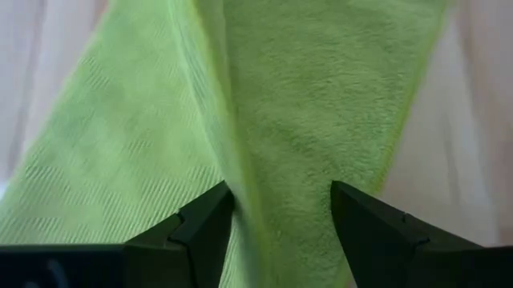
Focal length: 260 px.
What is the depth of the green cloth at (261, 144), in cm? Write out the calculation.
Actual size ≈ 15.4 cm
Endpoints: (35, 144), (393, 144)
Apparent size = 393 - 35 = 358 px
Depth = focal length × actual size / apparent size = 260 × 15.4 / 358 = 11.2 cm
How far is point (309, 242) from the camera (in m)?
0.101
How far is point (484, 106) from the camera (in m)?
0.099
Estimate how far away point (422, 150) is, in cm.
9.9
